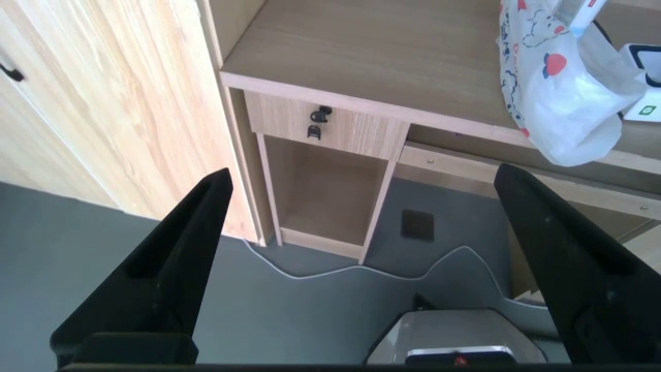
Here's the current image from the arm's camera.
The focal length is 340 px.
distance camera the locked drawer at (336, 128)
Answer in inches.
Its depth is about 23.2 inches.
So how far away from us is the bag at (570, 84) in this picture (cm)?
Somewhere near 39.2 centimetres.
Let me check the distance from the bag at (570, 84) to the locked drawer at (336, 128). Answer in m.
About 0.333 metres apart.
